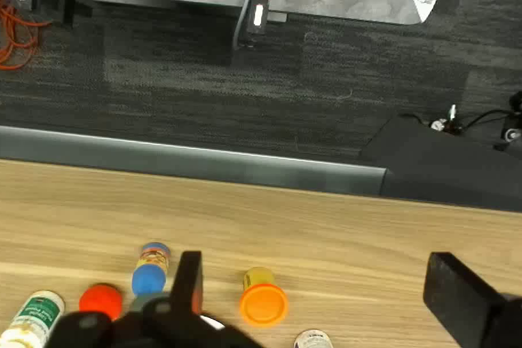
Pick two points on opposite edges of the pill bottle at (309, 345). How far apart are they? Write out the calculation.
Physical span ≈ 4.7 cm
Edge pixels: (294, 347), (331, 343)
Span in the image = √((331 − 294)² + (347 − 343)²) = 37 px
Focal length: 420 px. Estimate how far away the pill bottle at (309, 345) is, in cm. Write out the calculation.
Distance from the camera = focal length × physical span / span in the image = 420 × 4.7 / 37 = 53.4 cm
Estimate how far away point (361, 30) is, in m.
1.33
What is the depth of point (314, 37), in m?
1.32
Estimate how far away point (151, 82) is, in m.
1.33
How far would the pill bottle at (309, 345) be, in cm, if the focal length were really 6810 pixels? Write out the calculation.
Distance from the camera = focal length × physical span / span in the image = 6810 × 4.7 / 37 = 865.1 cm
